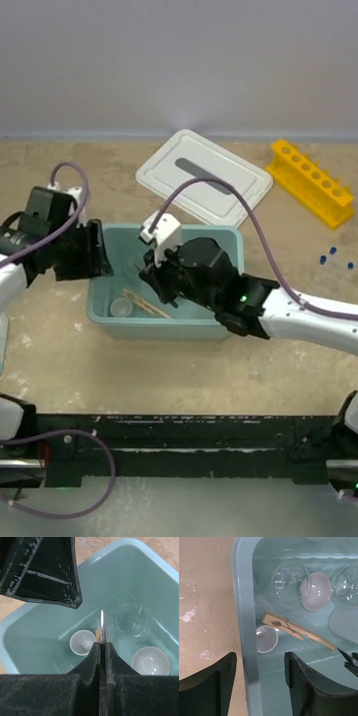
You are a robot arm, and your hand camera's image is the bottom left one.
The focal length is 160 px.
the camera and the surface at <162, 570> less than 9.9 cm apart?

no

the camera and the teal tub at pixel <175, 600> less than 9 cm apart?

no

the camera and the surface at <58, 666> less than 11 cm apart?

no

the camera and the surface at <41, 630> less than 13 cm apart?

no

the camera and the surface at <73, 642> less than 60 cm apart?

yes

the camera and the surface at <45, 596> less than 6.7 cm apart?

no

